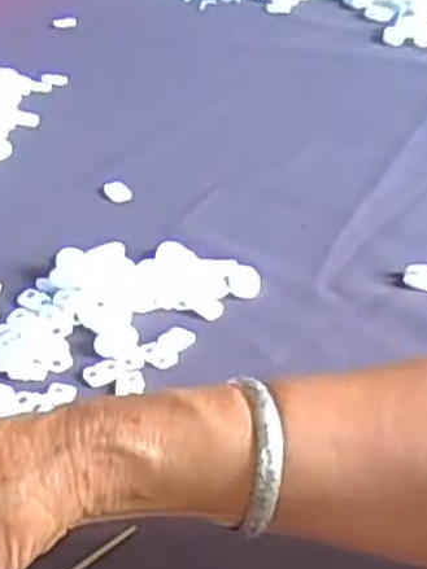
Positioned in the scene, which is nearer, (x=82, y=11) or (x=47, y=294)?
(x=47, y=294)

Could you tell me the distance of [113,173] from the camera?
1.983ft

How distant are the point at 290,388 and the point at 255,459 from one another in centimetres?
2.9

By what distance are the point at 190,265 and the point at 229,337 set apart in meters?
0.060

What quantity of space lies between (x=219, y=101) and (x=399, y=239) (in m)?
0.202

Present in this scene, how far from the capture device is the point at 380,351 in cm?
46.2

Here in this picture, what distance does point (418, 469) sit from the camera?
28.7cm

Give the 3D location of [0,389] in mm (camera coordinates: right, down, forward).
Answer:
(-99, 49, 420)

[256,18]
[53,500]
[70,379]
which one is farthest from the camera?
[256,18]

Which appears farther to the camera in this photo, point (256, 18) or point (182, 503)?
point (256, 18)

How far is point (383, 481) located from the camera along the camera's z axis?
0.288m

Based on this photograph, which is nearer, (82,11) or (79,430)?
(79,430)

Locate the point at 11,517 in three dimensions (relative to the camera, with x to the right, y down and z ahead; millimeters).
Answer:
(-62, 72, 274)

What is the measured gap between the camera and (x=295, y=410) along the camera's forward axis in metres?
0.297

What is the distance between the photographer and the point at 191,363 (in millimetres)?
449

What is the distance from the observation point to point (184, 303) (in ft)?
1.585

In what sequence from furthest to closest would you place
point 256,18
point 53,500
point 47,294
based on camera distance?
point 256,18, point 47,294, point 53,500

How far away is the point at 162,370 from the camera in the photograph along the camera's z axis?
443 mm

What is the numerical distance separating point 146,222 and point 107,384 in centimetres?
14.5

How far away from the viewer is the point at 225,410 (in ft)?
0.959

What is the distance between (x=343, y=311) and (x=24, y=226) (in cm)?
19.7

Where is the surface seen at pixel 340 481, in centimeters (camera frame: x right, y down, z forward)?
(4.0, 6.2, 29.0)

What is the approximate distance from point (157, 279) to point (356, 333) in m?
0.106
